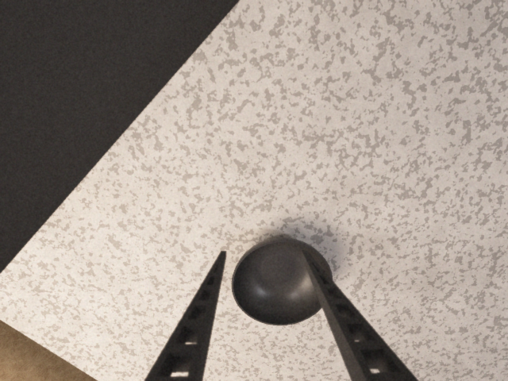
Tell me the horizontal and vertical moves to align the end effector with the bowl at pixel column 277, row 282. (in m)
0.036 right; 0.159 down
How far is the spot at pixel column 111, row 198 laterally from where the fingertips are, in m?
0.228 left
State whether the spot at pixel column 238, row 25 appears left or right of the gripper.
left
